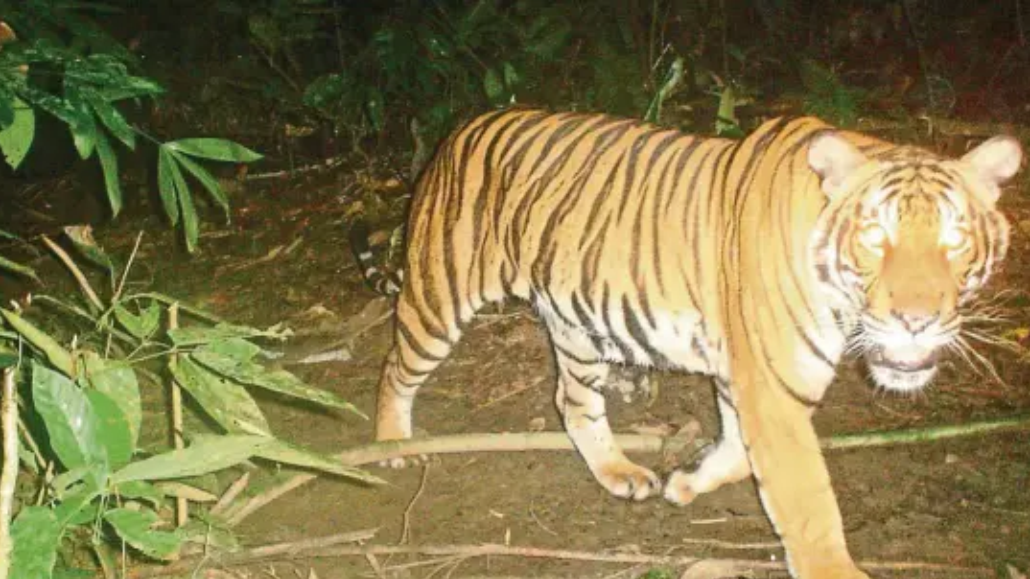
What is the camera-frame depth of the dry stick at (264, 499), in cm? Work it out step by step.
Edge pixels: (223, 522), (306, 472)
Real size across the line of sight ≈ 30.0 cm
Apparent size = sqrt((306 - 223)^2 + (522 - 472)^2) = 97 px
Focal length ≈ 1200 px
Depth = focal length * real size / apparent size = 1200 * 30.0 / 97 = 371.1 cm
